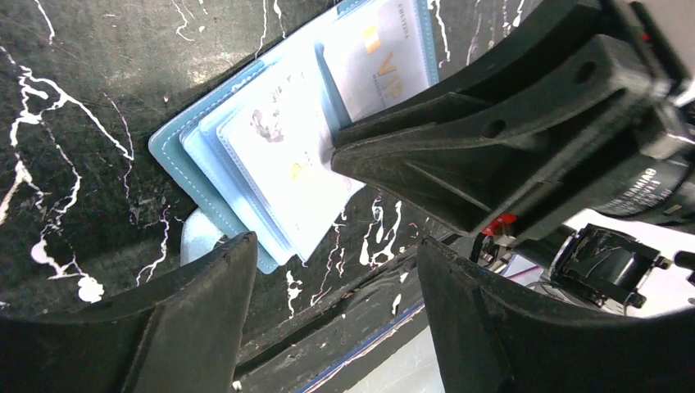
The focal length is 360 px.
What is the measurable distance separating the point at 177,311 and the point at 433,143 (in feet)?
0.375

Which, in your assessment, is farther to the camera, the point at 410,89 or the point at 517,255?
the point at 517,255

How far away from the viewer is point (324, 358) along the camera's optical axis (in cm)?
30.9

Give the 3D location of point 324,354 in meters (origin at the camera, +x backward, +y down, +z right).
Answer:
(-0.307, 0.134, -0.014)

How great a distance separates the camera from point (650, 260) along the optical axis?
35.5 centimetres

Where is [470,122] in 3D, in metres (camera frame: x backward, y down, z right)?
(-0.143, -0.031, 0.052)

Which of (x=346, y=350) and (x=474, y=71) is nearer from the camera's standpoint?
(x=474, y=71)

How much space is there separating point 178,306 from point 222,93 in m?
0.092

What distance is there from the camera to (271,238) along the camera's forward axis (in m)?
0.184

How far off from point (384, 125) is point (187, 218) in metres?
0.104

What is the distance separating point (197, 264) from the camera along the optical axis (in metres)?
0.107

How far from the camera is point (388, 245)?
289mm

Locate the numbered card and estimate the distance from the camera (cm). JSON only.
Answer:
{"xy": [270, 147], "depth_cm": 15.5}

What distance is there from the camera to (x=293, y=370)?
11.26 inches

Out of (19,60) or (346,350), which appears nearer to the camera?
(19,60)

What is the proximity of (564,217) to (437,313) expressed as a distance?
0.246 ft

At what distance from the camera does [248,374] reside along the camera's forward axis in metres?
0.251

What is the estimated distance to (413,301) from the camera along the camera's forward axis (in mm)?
377
